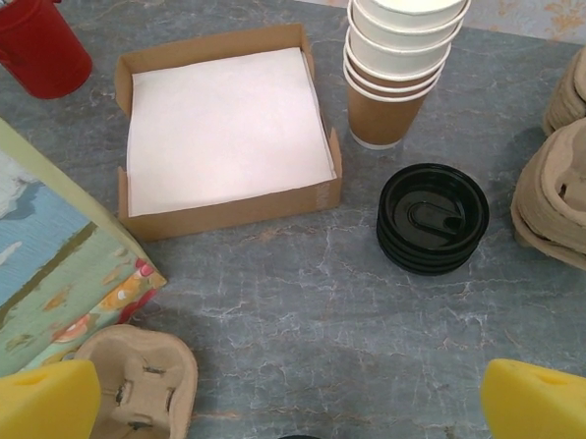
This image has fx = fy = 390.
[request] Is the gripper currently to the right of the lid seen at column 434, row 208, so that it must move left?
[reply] no
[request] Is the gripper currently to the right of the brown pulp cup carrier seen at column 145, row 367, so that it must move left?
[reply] yes
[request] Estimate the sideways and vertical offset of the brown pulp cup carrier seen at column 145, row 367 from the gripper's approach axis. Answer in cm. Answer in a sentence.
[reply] It's 13 centimetres to the left and 19 centimetres down in the gripper's frame.
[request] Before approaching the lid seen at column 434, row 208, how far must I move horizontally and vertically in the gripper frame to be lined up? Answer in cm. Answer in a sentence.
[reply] The gripper should go 13 centimetres to the right and 6 centimetres down.
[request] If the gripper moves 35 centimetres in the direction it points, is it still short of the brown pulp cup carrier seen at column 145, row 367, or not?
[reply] no
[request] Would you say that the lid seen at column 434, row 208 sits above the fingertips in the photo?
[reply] Yes.
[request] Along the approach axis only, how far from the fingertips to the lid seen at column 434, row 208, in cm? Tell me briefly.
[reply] Approximately 25 centimetres.
